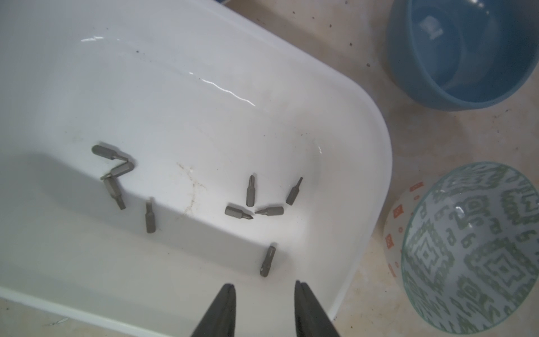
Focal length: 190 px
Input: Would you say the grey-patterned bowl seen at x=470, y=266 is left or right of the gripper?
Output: right
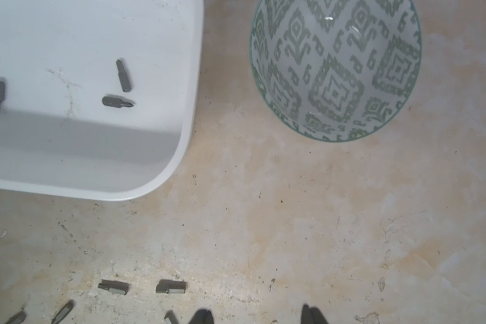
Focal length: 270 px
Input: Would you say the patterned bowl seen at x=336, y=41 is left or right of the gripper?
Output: right
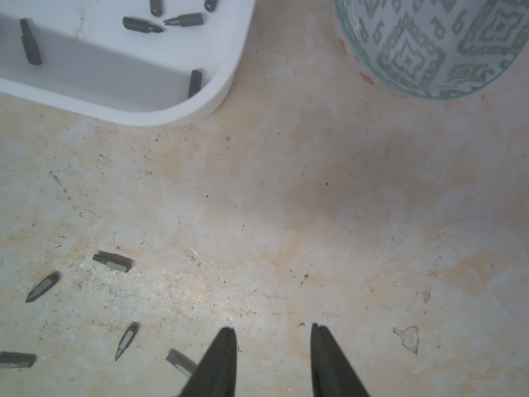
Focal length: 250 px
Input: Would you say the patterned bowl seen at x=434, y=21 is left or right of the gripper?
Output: right
